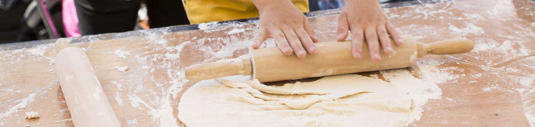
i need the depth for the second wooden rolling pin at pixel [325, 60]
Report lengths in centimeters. About 55.0 cm from the camera.
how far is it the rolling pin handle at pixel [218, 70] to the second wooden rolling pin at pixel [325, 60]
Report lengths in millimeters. roughly 158 mm
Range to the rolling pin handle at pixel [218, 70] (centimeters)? That's 53.4 cm.
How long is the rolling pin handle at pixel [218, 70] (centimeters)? I make the rolling pin handle at pixel [218, 70] about 9.5 cm.
